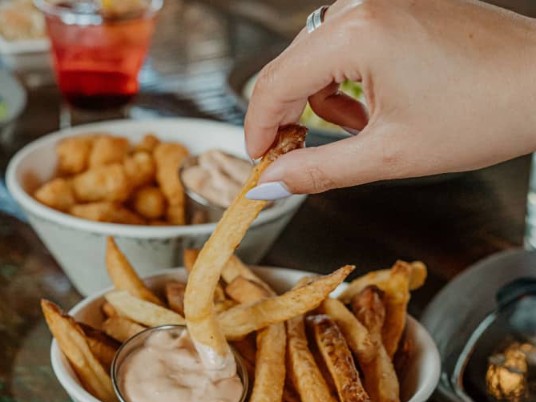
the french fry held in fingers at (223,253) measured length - 9.3 cm
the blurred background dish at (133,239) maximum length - 14.2 cm
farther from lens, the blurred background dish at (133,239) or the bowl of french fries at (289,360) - The blurred background dish
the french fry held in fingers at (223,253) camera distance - 55.1 cm
